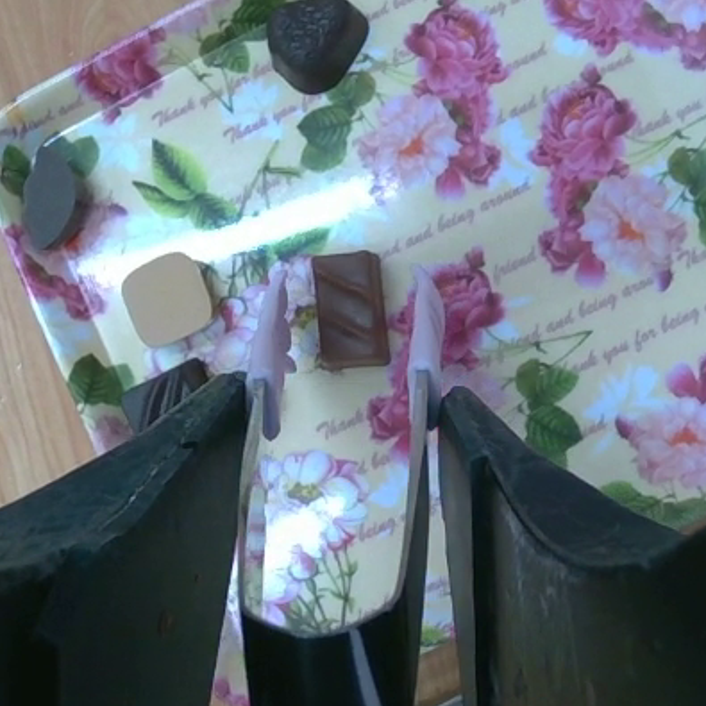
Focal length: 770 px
If you stood in front of the camera looking at it, would the tan square be on your right?

Yes.

Starting from the centre of the picture, which direction leads toward the tan square, left or right?

Left.

